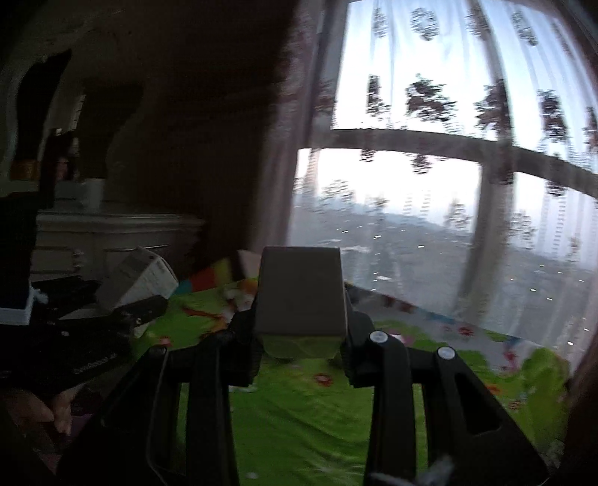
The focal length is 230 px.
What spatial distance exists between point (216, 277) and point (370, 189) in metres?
0.534

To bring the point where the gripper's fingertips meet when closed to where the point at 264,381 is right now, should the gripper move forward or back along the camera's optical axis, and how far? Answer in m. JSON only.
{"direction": "forward", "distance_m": 0.191}

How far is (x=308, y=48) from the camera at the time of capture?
0.643 metres

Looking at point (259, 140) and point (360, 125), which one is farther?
point (360, 125)

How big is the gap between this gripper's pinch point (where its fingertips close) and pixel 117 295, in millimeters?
147

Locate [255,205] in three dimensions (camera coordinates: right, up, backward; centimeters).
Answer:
(-13.3, 8.0, -64.8)

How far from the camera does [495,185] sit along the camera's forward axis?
0.475 m

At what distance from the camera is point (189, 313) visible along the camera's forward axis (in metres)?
0.439

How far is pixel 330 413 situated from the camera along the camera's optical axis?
0.874ft

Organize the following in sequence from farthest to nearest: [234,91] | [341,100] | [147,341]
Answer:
[341,100] → [234,91] → [147,341]

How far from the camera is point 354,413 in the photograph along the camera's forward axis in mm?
267

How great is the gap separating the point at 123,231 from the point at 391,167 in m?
0.800

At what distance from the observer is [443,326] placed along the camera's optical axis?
0.520 metres

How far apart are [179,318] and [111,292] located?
0.318 meters

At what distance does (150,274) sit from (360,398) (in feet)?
1.176

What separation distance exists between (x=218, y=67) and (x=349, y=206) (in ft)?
2.439

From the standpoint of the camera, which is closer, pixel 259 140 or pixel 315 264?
pixel 315 264

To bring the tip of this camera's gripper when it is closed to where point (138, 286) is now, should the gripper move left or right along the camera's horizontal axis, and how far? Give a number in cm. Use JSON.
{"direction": "left", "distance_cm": 13.2}

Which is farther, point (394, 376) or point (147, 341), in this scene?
point (147, 341)

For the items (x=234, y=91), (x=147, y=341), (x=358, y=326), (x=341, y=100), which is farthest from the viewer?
(x=341, y=100)

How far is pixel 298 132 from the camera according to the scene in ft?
2.352

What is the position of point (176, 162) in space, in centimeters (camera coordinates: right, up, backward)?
(-51.0, 29.0, -80.6)

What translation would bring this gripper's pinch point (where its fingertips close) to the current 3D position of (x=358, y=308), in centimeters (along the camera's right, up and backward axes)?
(17.1, -19.2, -53.3)

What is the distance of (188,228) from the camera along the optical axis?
0.658 metres

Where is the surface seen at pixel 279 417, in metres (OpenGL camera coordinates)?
(-0.031, -0.260, -0.247)

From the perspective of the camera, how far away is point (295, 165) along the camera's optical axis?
0.747m

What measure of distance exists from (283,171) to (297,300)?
25.86 inches
